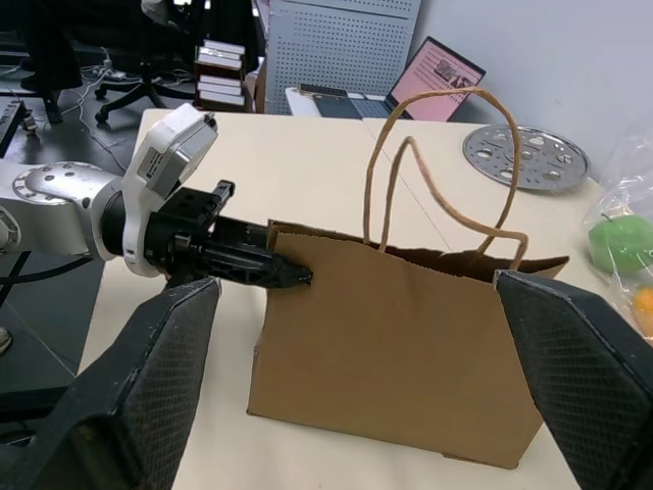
Operator: Pixel (247, 401) is how far from the camera (inches)? Digits only.
Robot: 12.1
Operator: Relative to the camera, is pixel (561, 189) nearer than pixel (205, 55)? (yes/no)
Robot: Yes.
Operator: Pixel (292, 420) or pixel (312, 233), farther from camera?
Robot: pixel (292, 420)
Operator: Estimate how far pixel (247, 401) lies from pixel (389, 449) in the physical scene. (Unit: inches) Digits only.
Robot: 4.4
